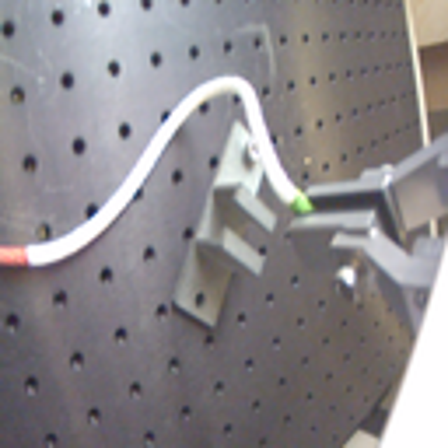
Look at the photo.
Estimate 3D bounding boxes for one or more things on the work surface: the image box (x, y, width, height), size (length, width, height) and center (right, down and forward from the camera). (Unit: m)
- gray metal bracket: [175, 122, 101, 204], [0.088, 0.031, 0.030], [0.006, 0.001, 0.204] m

